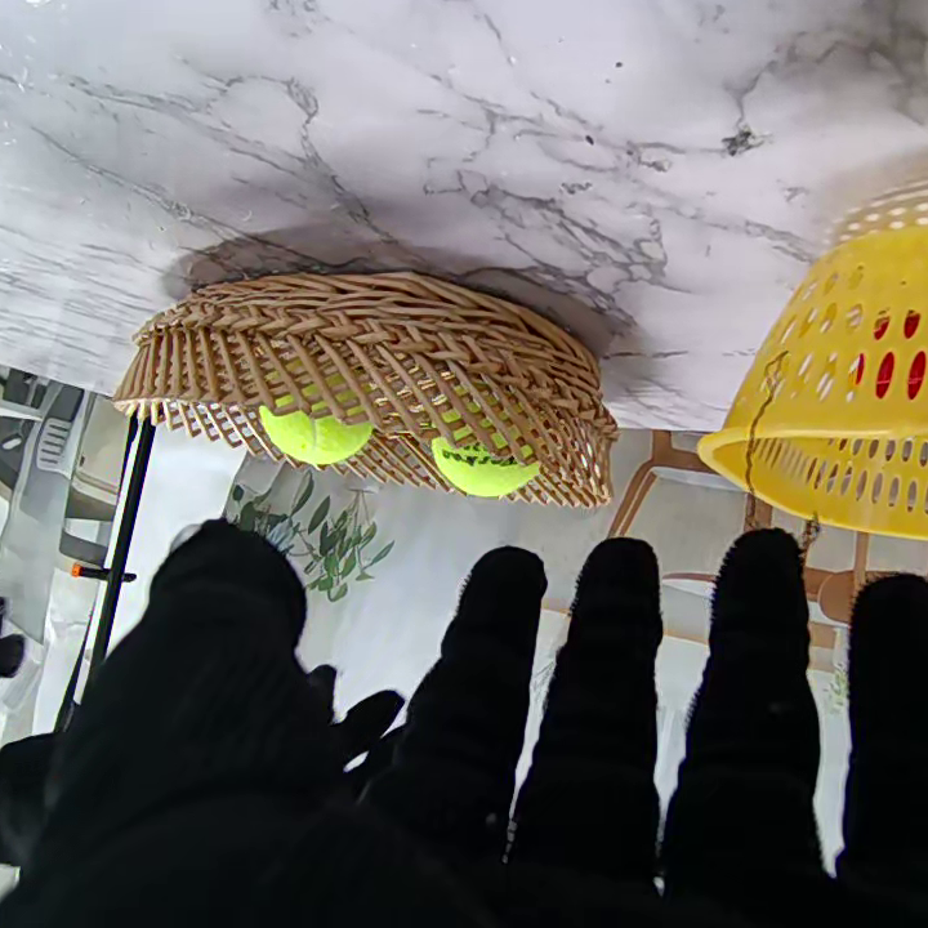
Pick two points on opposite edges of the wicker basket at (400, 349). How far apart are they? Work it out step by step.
Physical size ≈ 23.6 cm
Opposite edges: (147, 325), (614, 422)
Apparent size = sqrt((614 - 147)^2 + (422 - 325)^2) = 477 px
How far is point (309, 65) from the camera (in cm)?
17.9
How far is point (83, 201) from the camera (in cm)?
29.8
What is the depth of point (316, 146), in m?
0.218
